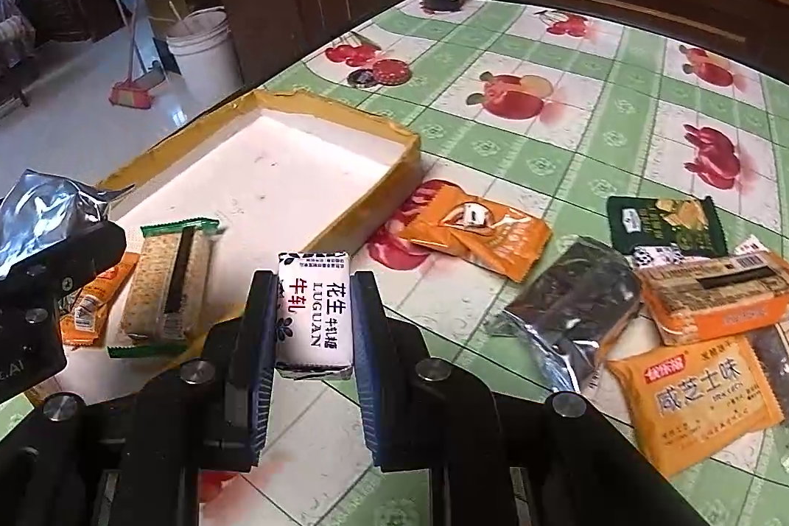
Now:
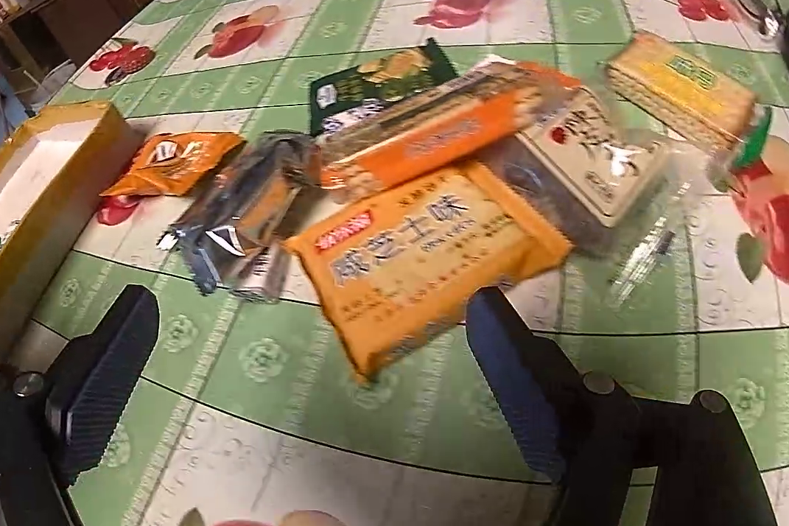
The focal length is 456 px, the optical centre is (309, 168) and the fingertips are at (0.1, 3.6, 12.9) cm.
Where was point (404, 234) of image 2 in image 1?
[703, 383]
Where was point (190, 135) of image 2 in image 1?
[497, 205]
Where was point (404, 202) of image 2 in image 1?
[704, 355]
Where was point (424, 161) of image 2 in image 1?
[727, 329]
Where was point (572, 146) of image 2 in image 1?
out of view
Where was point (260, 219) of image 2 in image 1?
[607, 338]
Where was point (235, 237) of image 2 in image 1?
[595, 353]
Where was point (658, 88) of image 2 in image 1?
out of view
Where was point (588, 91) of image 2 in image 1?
out of view
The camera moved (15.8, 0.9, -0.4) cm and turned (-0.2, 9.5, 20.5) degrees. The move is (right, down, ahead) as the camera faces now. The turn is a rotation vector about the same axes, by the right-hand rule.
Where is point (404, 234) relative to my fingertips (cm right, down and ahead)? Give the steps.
Match in image 1: (703, 383)
Lens distortion: too large to triangulate
Estimated depth: about 17.9 cm
Right of the camera = (x - centre x) * depth / focal length = (404 - 309) * 17.9 / 456 = 3.7 cm
Down from the camera = (y - centre y) * depth / focal length = (234 - 168) * 17.9 / 456 = 2.6 cm
Offset = (right, down, depth) - fingertips = (3.7, 2.6, 17.9) - (0.1, 3.6, 12.9) = (3.6, -1.0, 5.0) cm
Would the fingertips close on that exact spot? no
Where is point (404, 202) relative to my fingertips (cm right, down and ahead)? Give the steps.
Match in image 1: (704, 355)
Lens distortion: too large to triangulate
Estimated depth: about 19.0 cm
Right of the camera = (x - centre x) * depth / focal length = (404 - 309) * 19.0 / 456 = 4.0 cm
Down from the camera = (y - centre y) * depth / focal length = (202 - 168) * 19.0 / 456 = 1.4 cm
Offset = (right, down, depth) - fingertips = (4.0, 1.4, 19.0) - (0.1, 3.6, 12.9) = (3.9, -2.2, 6.1) cm
Would the fingertips close on that exact spot? no
